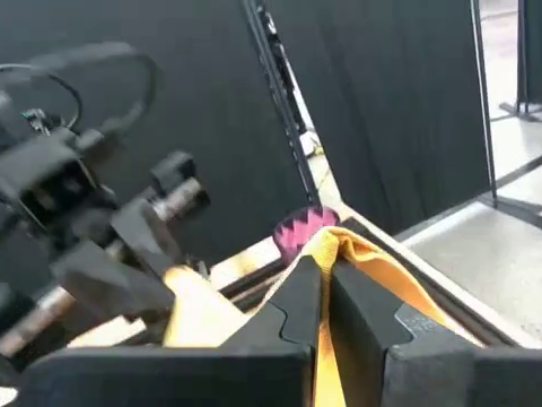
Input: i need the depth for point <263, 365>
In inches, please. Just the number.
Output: 1.3
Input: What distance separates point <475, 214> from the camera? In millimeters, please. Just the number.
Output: 1699
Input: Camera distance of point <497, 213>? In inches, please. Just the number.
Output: 65.0
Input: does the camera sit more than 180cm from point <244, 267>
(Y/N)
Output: N
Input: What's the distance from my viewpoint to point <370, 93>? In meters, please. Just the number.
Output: 1.427
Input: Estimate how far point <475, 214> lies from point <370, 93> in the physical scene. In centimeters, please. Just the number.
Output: 80.2
